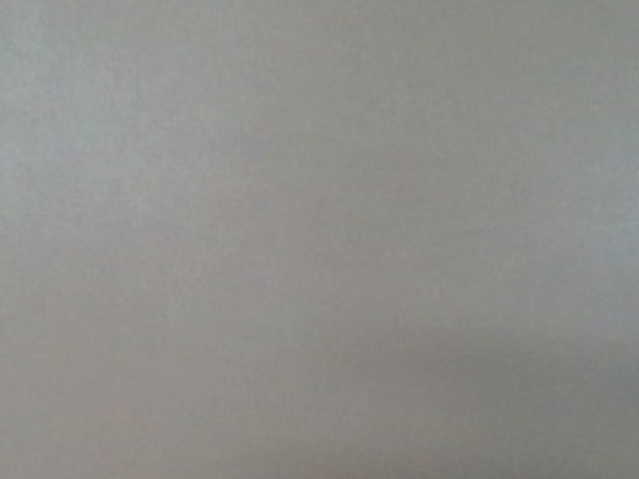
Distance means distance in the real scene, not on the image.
Report the point-to-point distance between point (535,174) and point (248,386).
=> 236 millimetres
Point (464,422) is how far from point (230,45)?
=> 295 millimetres
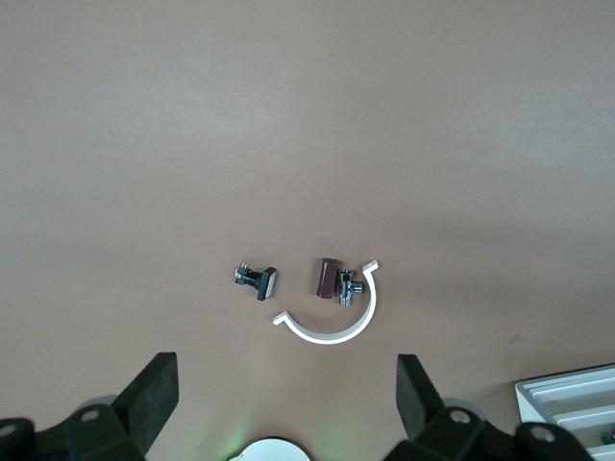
Report the point-to-point distance between point (65,356) and point (541,311).
=> 842 millimetres
Point (585,398) is how far from point (463,440)?
=> 685 millimetres
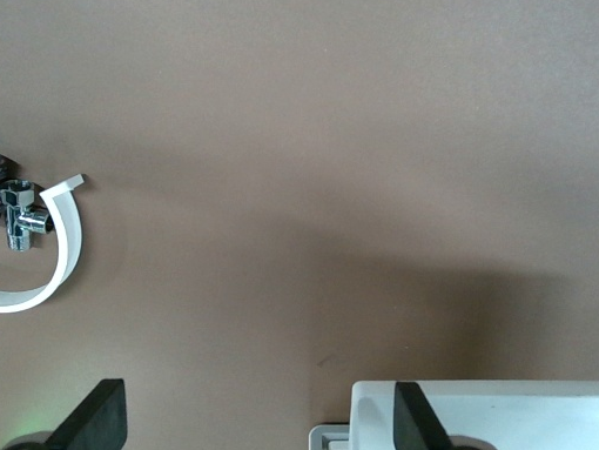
Report the point-to-point distance between point (489,126) and point (166,27).
=> 244 millimetres
Point (426,179) is how far from point (58,197)?
=> 289 millimetres
